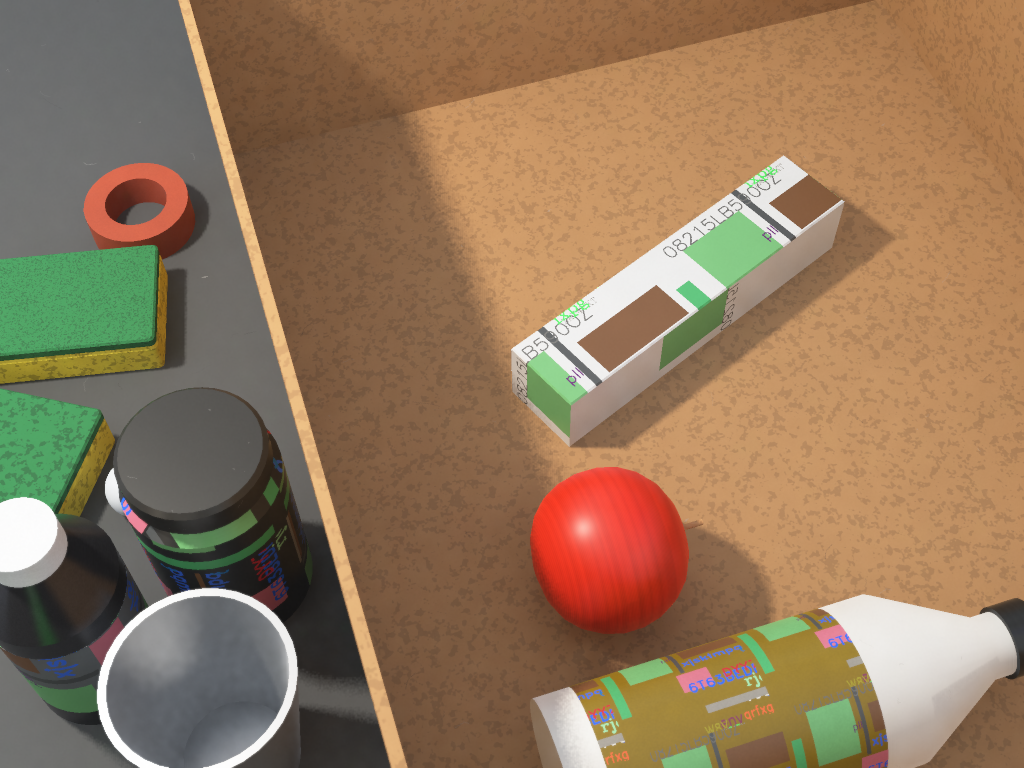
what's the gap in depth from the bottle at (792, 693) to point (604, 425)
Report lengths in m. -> 0.147
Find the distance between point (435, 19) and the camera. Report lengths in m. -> 0.726
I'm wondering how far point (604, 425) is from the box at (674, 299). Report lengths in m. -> 0.068
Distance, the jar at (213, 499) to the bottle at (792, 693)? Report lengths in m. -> 0.226
